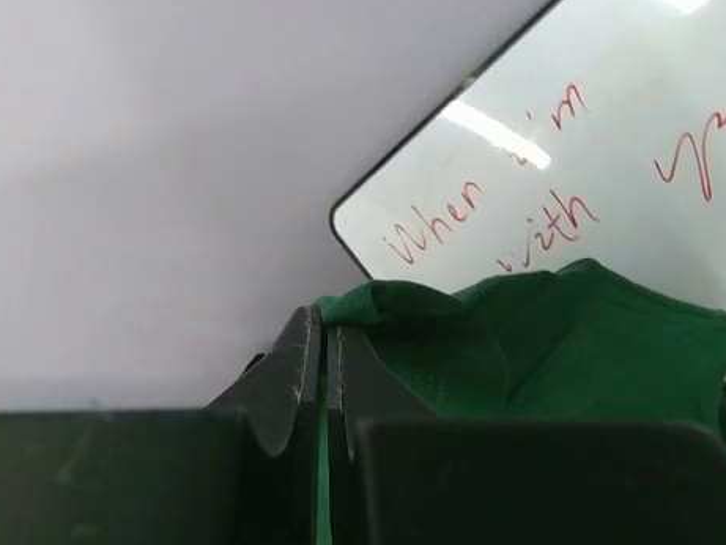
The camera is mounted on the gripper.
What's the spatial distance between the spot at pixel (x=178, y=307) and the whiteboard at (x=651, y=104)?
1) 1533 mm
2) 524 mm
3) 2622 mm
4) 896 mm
2)
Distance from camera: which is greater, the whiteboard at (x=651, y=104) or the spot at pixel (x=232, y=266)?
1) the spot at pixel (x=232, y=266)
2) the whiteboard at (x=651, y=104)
1)
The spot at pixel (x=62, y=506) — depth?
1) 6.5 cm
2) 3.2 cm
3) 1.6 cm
2)
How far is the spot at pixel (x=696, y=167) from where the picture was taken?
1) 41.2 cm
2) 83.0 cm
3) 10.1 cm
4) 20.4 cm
1)
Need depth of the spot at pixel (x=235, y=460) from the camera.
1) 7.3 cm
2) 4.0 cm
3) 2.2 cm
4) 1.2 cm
2)
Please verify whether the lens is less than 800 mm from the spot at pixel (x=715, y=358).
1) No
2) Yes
2)
